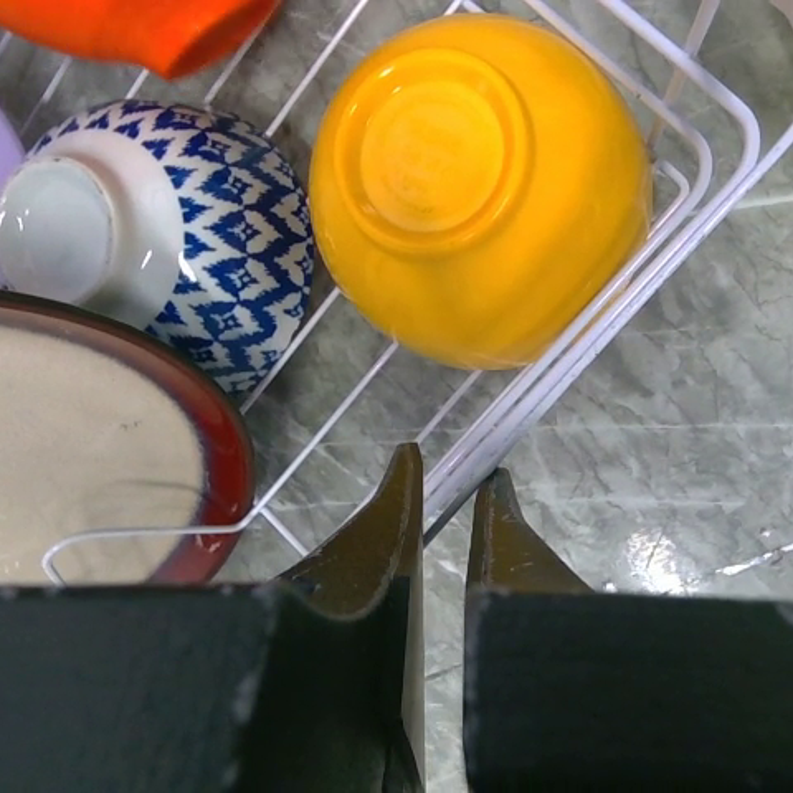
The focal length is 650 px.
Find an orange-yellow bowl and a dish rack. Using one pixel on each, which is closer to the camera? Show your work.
Orange-yellow bowl: at (479, 182), depth ~ 16.0 cm
Dish rack: at (711, 152), depth ~ 22.3 cm
Comparison: 16.0 < 22.3
Closer to the camera: orange-yellow bowl
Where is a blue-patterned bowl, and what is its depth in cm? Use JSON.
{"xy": [156, 215], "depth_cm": 19.9}
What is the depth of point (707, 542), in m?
0.242
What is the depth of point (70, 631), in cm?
3.2
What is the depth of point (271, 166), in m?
0.220
